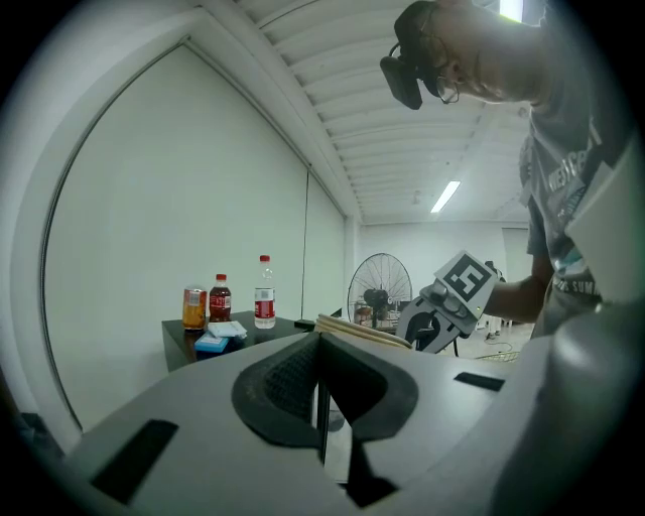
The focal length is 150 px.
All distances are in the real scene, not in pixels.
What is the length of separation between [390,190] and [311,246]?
2.009m

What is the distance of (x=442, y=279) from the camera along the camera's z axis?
19.3cm

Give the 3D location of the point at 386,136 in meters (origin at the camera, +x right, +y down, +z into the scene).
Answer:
(0.795, -1.485, 1.487)

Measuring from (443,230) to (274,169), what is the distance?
12.905 feet

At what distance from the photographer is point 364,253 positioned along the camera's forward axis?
3.644m

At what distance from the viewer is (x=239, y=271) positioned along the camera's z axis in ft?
2.756

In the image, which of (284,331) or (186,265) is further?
(186,265)

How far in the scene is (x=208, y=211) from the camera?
664 mm

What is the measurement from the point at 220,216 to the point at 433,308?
3.134 ft

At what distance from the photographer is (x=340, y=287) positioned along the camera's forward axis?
2.642 m

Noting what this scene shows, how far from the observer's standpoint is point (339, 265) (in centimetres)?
263.3

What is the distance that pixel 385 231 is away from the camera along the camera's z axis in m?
3.608

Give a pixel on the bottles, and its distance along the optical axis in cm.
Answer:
(264,300), 42.6 cm

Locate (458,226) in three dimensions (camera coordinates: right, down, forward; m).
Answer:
(3.413, -0.787, 3.012)

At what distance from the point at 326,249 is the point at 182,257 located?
1.702 metres

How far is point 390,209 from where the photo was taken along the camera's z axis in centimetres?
324.3

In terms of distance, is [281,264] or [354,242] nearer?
[281,264]

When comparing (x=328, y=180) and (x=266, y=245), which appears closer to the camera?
(x=266, y=245)
